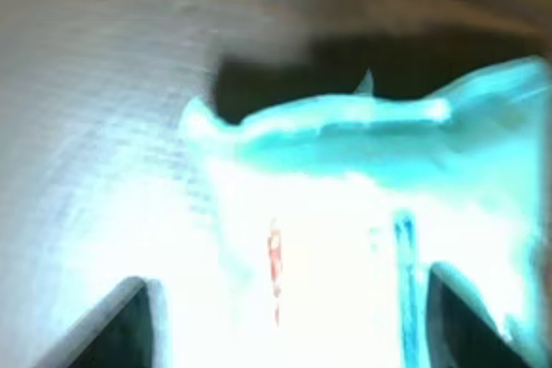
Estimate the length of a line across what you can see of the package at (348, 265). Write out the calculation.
Actual size ≈ 8.4 cm
Edge pixels: (225, 281), (544, 241)
Size in the image = √((544 - 225)² + (281 - 241)²) = 321 px
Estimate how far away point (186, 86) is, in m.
0.15
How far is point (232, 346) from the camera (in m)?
0.17
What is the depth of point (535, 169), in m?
0.15
